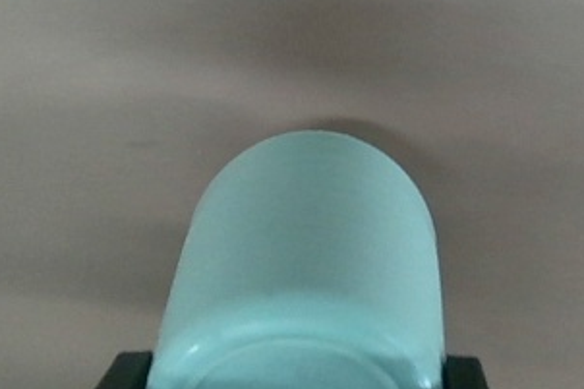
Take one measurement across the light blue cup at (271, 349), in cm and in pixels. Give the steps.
Physical span ≈ 5.3 cm
Edges: (155, 349), (441, 349)
Span in the image = 441 - 155 = 286 px
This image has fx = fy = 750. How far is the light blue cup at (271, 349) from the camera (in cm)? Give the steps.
Distance = focal length · physical span / span in the image = 750 · 5.3 / 286 = 13.9 cm
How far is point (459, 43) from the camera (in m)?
0.24
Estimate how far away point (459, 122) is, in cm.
24.9
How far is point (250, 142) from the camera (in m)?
0.25
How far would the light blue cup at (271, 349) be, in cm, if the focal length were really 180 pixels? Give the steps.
Distance = focal length · physical span / span in the image = 180 · 5.3 / 286 = 3.3 cm
